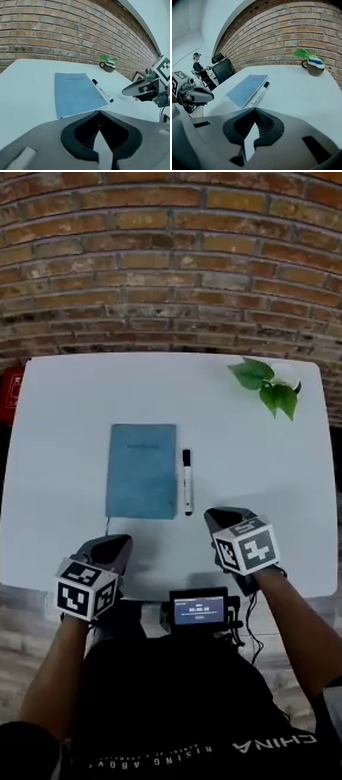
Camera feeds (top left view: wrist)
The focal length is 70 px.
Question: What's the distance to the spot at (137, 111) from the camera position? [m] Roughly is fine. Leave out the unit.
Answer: 0.22

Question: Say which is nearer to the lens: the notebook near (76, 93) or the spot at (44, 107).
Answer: spot at (44, 107)

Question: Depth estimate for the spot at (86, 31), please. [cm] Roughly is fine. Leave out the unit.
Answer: 48

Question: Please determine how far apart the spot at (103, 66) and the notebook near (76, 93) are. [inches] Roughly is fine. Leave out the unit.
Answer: 15

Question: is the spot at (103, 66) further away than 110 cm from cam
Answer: No

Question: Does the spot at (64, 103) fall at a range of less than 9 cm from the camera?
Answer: No

